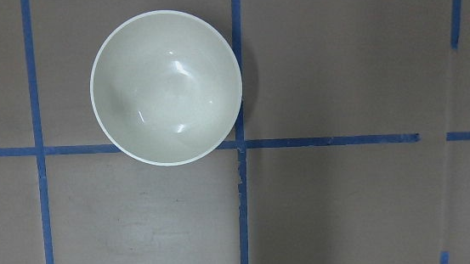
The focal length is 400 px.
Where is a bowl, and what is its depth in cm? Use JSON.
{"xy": [166, 76], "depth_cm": 45.8}
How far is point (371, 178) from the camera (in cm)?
46.9
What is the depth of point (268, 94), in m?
0.459
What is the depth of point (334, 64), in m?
0.448
